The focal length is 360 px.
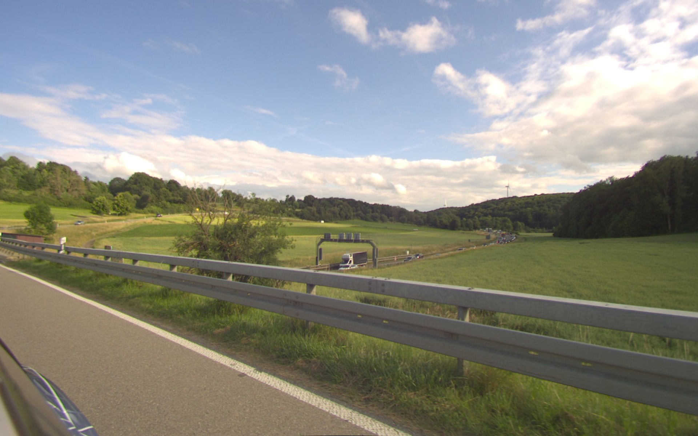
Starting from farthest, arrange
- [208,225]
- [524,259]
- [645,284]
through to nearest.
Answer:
[524,259] > [645,284] > [208,225]

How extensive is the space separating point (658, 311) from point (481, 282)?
1935 cm

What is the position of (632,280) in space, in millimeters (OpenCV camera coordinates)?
(33324, 7173, 41842)

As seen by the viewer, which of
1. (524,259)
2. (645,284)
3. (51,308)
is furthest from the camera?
(524,259)

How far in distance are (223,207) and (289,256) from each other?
17.1 feet

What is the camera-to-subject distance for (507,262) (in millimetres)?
69250

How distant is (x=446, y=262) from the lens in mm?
73472

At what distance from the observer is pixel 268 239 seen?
908 inches

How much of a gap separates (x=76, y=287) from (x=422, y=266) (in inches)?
2313

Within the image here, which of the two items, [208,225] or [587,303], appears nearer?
[208,225]

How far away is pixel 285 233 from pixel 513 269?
4634 centimetres

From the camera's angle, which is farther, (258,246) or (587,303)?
(587,303)

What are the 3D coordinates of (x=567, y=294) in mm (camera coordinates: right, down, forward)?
(22255, 7529, 36023)

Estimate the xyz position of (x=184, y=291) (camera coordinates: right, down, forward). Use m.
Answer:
(-8.97, 4.08, 20.38)

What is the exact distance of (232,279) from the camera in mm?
21990

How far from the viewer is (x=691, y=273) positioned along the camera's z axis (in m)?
46.3

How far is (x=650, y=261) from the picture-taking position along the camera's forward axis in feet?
193

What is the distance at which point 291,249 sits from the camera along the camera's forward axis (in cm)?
2264

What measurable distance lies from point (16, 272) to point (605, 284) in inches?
1953

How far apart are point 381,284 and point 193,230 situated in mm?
27611

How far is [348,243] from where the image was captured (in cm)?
6870

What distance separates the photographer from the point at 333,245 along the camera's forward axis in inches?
2774
